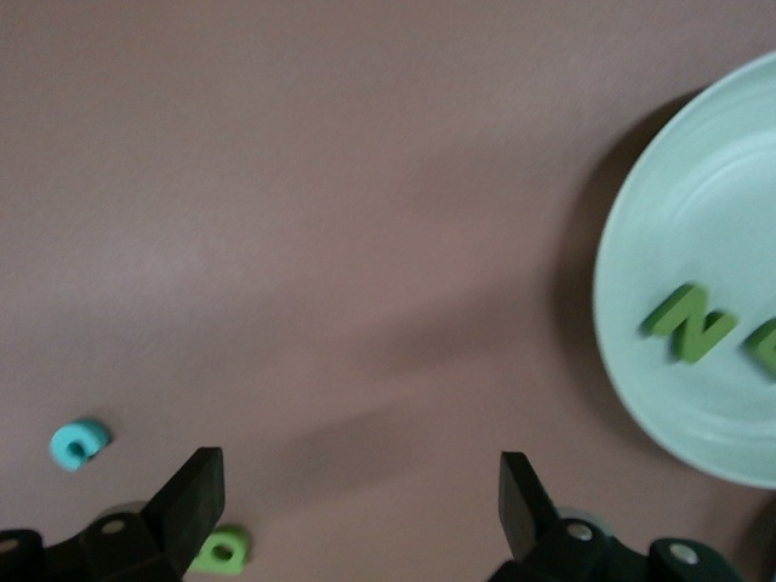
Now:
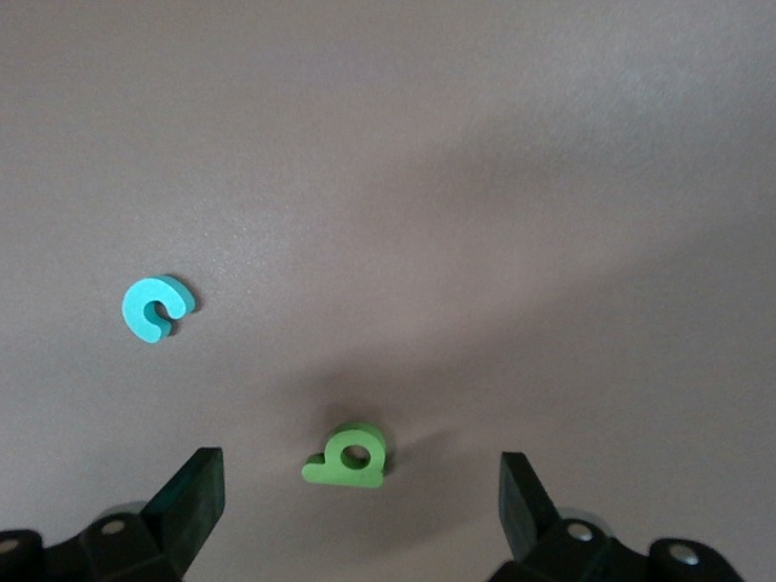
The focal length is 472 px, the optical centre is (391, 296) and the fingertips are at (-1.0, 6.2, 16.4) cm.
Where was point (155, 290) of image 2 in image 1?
[74, 434]
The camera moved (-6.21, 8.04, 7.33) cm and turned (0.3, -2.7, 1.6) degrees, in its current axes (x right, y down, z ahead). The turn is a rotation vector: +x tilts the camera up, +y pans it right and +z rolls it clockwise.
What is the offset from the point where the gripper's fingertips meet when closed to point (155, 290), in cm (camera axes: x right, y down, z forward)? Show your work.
In image 1: (74, 434)
Lens distortion: small
Corrected for the turn = (74, 434) rotated by (-0.3, 2.7, -1.6) degrees = (109, 441)
Parallax in y = 441 - 290 = 151 px
Pixels from centre = 441 - 296 = 145 px
Depth = (focal length * move down - pixels from centre * move ahead) / parallax = (472 * 8.04 - 145 * 7.33) / 151 = (3794.88 - 1062.85) / 151 = 2732.03 / 151 = 18.1 cm
Right of the camera = (x - centre x) * depth / focal length = (155 - 391) * 18.1 / 472 = -9.1 cm
Down from the camera = (y - centre y) * depth / focal length = (290 - 296) * 18.1 / 472 = -0.2 cm
From the fingertips = (right, down, depth) - fingertips = (-9.1, -0.2, 18.1) - (-1.0, 6.2, 16.4) = (-8.1, -6.4, 1.7) cm
Between the fingers? no
